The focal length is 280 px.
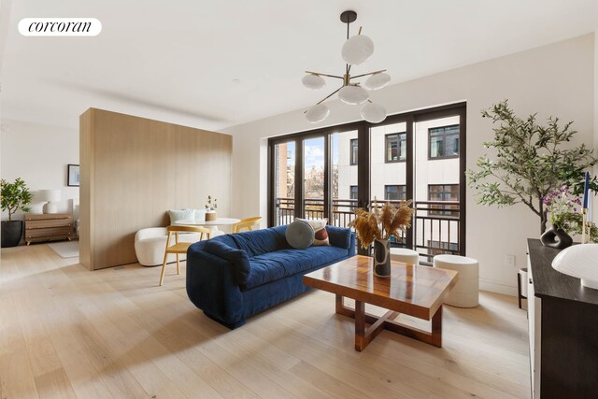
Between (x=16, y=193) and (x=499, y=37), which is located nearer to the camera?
(x=499, y=37)

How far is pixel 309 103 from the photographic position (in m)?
4.82

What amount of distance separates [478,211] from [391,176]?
51.9 inches

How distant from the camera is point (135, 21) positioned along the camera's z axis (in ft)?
8.15

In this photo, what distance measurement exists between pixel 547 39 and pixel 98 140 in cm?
565

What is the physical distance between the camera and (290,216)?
5738mm

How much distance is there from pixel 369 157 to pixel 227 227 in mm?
3064

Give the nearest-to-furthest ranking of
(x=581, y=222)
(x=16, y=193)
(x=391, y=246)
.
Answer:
(x=581, y=222) → (x=391, y=246) → (x=16, y=193)

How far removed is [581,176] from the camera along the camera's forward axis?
2377 mm

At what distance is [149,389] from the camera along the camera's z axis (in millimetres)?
1628

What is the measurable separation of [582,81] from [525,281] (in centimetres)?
205

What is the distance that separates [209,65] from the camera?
3369 millimetres

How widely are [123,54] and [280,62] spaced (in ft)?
5.72

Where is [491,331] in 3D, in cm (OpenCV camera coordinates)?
(162, 111, 231)

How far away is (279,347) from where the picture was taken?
207 cm

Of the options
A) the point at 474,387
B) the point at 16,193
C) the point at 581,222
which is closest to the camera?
the point at 474,387

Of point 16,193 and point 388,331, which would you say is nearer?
point 388,331

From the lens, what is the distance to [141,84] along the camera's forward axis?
3902 millimetres

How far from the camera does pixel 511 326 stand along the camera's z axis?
7.81ft

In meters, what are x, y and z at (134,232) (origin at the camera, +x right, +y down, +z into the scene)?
(-2.67, 0.53, 4.45)

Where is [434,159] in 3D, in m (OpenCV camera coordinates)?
(1.90, -0.57, 3.88)

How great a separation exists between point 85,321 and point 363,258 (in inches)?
103

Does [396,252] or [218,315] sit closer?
[218,315]
